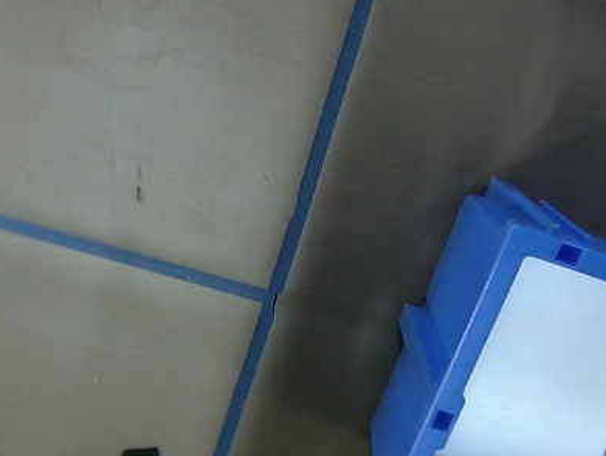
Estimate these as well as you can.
Question: Could you estimate how far point 16,62 is from the camera? Tell me briefly.
Answer: Roughly 43.9cm from the viewpoint.

Question: How far would I have to move to get from point 434,208 to point 332,297 in a straight line? Tell me briefly.
Answer: Roughly 8.8cm.

Question: In this picture, how far from the camera is point 137,98? Tell me briefly.
Answer: It's roughly 44.1cm from the lens.

Question: Measure the straight-line distance from point 289,154 to point 137,98. Tell me briefly.
Answer: About 9.9cm apart.

Question: Determine whether point 16,20 is positioned at a distance of less than 20cm from the camera.
Answer: Nope.

Question: Quick one: depth of point 89,92? Tell me briefly.
Answer: The camera is 44.1cm from point 89,92.

Question: Point 434,208 — depth? Tell me briefly.
Answer: Its depth is about 45.1cm.

